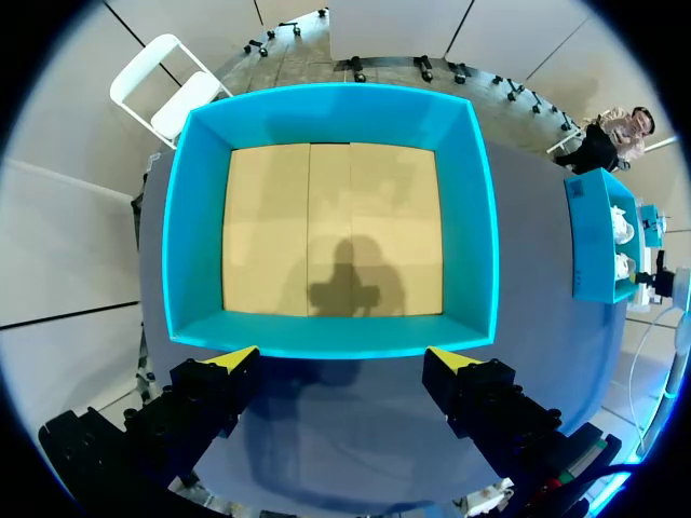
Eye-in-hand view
The surface at (473, 151) has a depth from the camera of 8.6 in.
The difference in camera distance, the surface at (422, 194) minus the surface at (315, 112), is 3.2 in.
In the depth comparison of the surface at (416, 280) and the surface at (203, 208), the closer one is the surface at (203, 208).
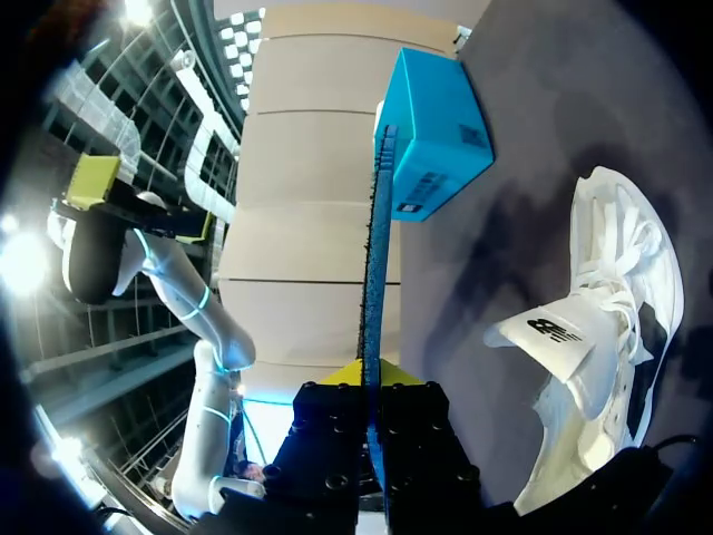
The surface at (286, 135) has a depth from the camera of 60.9 in.
In the depth comparison of the surface at (324, 143) and the surface at (453, 390), the closer one is the surface at (453, 390).
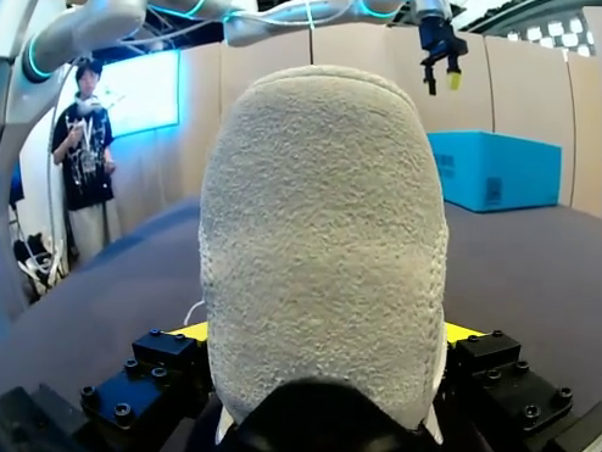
The surface at (533, 272) has a depth from the camera of 6.6 in.
In the depth comparison of the surface at (405, 79) and the surface at (179, 177), the closer one is the surface at (405, 79).
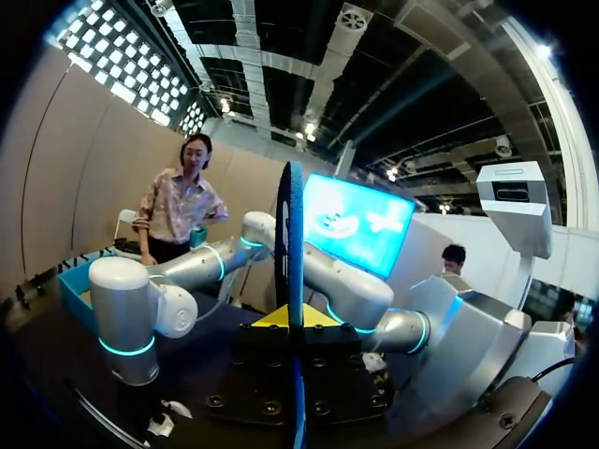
The surface at (219, 168) has a depth from the camera of 92.1 in.
In the depth comparison of the surface at (371, 157) and the surface at (437, 216), the closer one is the surface at (437, 216).
